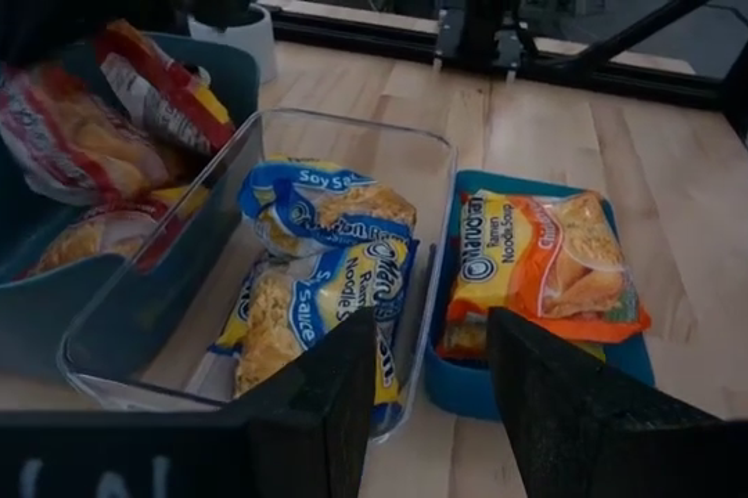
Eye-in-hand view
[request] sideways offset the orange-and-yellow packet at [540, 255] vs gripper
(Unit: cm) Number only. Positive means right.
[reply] 8.2
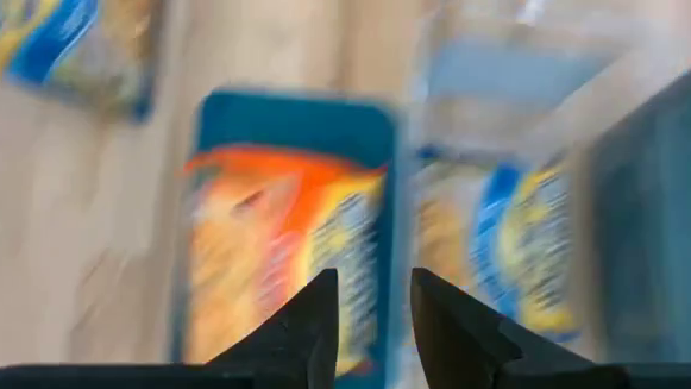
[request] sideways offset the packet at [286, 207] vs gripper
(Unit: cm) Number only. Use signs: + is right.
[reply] -4.3
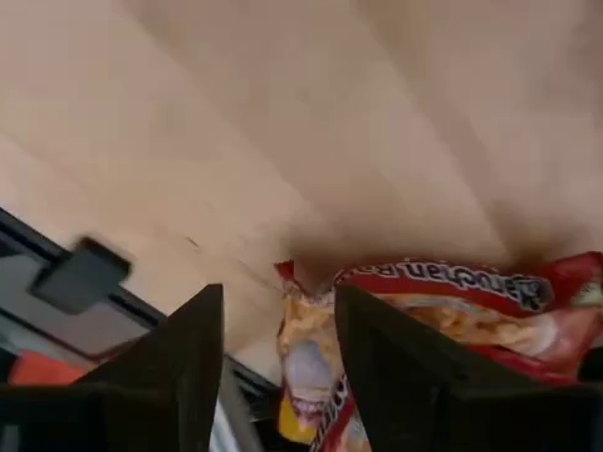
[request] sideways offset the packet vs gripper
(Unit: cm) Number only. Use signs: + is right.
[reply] 8.1
